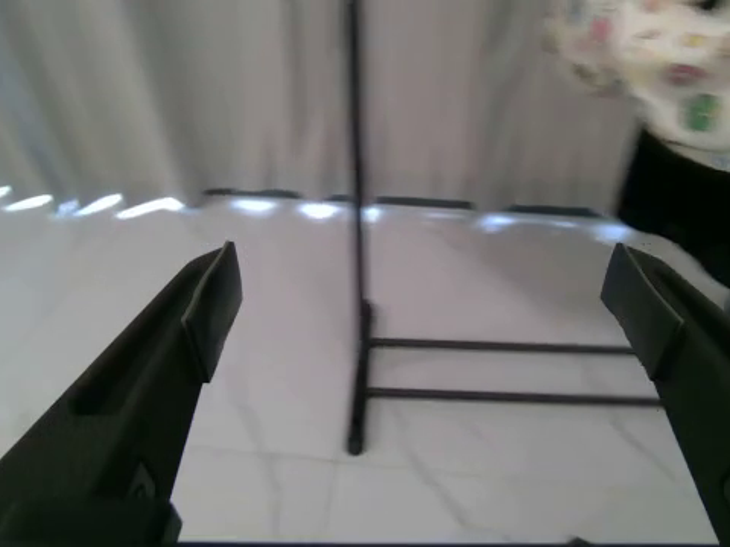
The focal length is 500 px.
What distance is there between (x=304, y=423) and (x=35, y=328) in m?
0.726

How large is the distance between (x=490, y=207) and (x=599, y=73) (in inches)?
33.32

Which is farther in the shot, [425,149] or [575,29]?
[425,149]

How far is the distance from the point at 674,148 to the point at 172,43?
126.0 cm

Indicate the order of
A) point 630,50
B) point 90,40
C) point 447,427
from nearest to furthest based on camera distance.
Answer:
point 630,50 → point 447,427 → point 90,40

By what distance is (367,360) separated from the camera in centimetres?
110.3

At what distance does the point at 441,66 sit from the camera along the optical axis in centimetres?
132.3

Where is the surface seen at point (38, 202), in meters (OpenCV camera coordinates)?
(-1.055, -0.229, 1.619)

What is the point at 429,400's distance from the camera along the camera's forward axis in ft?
3.420

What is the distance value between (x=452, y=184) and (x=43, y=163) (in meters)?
1.258

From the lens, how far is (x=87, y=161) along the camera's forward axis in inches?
60.53

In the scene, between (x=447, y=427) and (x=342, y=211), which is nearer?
(x=447, y=427)

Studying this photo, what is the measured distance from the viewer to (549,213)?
1.551 m

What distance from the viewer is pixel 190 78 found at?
1.419 meters

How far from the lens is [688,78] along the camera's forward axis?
2.037 ft

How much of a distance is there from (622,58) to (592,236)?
91.0 centimetres

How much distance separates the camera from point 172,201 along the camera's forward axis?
1607 mm

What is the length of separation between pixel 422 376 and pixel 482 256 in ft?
1.566

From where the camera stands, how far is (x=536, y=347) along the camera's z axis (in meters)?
1.140

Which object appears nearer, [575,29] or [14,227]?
[575,29]

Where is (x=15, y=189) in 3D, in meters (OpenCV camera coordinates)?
(-1.120, -0.272, 1.607)

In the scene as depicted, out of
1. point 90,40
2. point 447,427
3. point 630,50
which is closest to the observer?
point 630,50

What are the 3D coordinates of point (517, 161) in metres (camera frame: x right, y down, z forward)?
(0.461, -0.335, 1.465)
